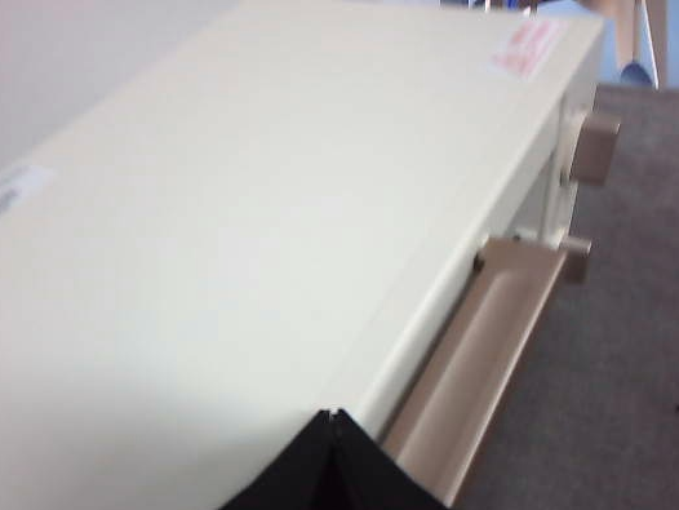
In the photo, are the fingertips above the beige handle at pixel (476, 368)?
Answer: Nope.
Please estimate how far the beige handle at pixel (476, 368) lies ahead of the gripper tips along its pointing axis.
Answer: 4.8 centimeters from the fingertips.
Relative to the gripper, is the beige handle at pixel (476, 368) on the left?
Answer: Nope.
